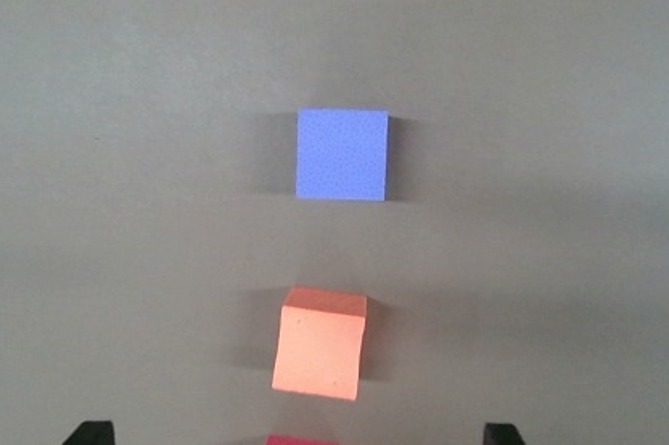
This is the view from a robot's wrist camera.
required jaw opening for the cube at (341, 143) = 59 millimetres.
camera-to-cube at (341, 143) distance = 419 millimetres.
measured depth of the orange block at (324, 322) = 438 millimetres.
